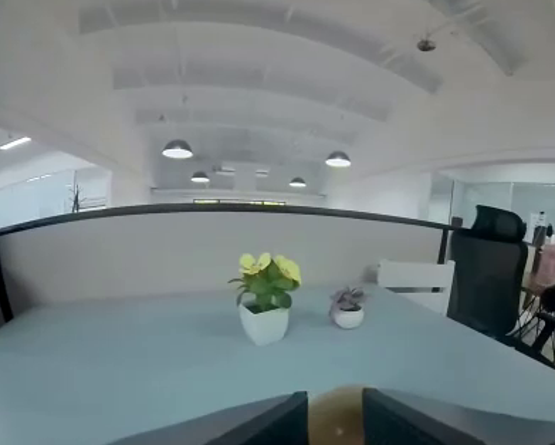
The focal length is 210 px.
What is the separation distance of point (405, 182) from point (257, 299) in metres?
4.496

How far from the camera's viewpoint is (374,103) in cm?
386.4

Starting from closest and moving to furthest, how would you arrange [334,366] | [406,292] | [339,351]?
1. [334,366]
2. [339,351]
3. [406,292]

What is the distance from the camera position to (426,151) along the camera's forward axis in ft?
10.840

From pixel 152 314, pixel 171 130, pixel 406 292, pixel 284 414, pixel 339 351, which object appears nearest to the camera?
pixel 284 414

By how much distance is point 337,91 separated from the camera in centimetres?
381.3

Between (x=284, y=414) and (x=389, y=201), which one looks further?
(x=389, y=201)

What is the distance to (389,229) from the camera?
777 mm

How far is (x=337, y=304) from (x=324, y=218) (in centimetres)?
38.1

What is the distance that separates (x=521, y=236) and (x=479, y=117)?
2.884 metres

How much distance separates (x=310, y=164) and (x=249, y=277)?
241.22 inches

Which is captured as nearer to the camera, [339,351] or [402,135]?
[339,351]

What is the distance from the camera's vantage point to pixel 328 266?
72.0cm

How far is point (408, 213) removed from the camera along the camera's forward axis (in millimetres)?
3858

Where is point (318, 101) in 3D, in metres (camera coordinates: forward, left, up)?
(4.090, -0.691, 2.383)

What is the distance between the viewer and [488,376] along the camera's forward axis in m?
0.166

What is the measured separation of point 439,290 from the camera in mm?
711

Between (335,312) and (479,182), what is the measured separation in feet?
16.964

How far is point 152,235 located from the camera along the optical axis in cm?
61.0

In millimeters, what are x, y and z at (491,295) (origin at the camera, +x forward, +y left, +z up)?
(685, -1061, -302)

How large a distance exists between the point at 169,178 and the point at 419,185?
18.905ft

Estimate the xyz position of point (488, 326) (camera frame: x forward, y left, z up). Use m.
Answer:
(0.652, -1.060, -0.471)

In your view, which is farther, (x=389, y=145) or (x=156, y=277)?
(x=389, y=145)
